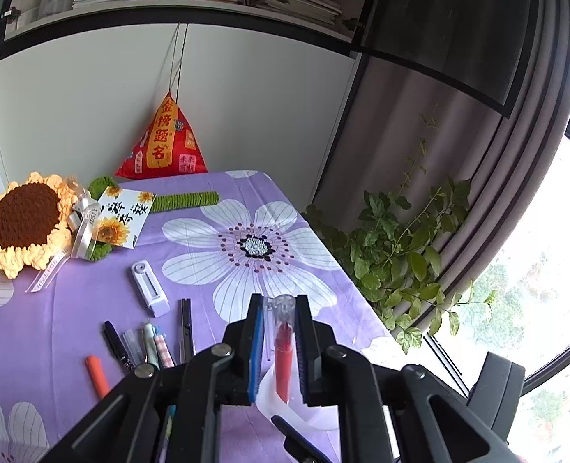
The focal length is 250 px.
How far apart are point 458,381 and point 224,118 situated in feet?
4.738

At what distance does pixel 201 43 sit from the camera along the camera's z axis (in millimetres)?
438

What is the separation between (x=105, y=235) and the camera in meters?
0.264

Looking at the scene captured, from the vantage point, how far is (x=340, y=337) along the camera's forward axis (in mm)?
274

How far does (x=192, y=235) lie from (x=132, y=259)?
0.307 ft

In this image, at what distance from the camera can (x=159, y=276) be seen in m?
0.276

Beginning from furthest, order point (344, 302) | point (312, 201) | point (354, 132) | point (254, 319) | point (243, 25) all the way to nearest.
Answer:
point (312, 201)
point (354, 132)
point (243, 25)
point (344, 302)
point (254, 319)

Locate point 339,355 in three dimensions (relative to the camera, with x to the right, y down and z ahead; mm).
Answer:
(18, 40, 74)

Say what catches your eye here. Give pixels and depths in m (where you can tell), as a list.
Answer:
- crocheted sunflower (26, 225)
- white correction tape (150, 289): 0.245 m
- red pen (282, 365)
- red pouch (164, 143): 0.448 m
- plant (400, 250): 0.554 m

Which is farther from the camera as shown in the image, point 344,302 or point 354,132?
point 354,132

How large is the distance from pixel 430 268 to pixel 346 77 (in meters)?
0.630

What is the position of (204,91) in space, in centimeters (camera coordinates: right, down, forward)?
(-19.5, -34.5, 52.9)

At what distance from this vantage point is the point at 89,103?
1.268 ft

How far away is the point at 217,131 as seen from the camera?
0.622m

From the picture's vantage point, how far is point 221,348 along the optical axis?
3.05 inches

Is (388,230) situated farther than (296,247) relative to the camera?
Yes

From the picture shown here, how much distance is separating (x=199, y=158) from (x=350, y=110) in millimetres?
588

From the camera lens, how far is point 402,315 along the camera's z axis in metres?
0.522
